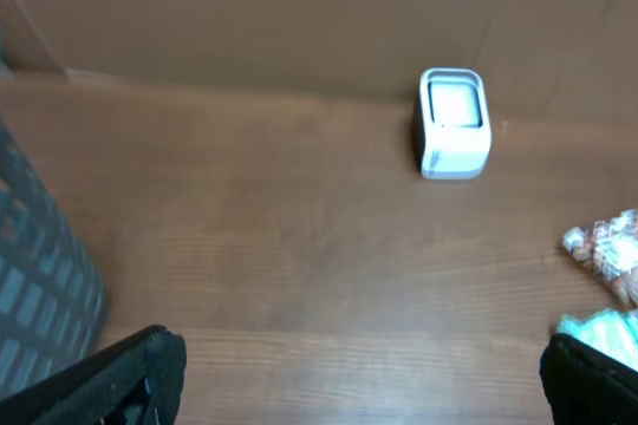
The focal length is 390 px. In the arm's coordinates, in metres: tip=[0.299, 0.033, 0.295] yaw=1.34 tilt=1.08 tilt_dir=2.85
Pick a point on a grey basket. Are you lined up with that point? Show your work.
Grey basket: at (43, 302)
Going straight down, the gripper lands: below the image
Offset right in the image ≈ -0.199 m
Offset up in the image ≈ 0.074 m
Image right, in the arm's axes = (cos(yaw), sin(yaw)) = (cos(1.34), sin(1.34)) = (0.229, 0.973)
Image up, in the arm's axes = (-sin(yaw), cos(yaw)) = (-0.973, 0.229)
Move = offset right · image right + offset up · image up = -0.199 · (0.229, 0.973) + 0.074 · (-0.973, 0.229) = (-0.118, -0.177) m
Goal = tip + move = (0.299, 0.033) + (-0.118, -0.177) = (0.181, -0.144) m
Length of the move = √((-0.118)² + (-0.177)²) = 0.213 m
Lined up (within 0.02 m)? 0.213 ≥ 0.02, so no
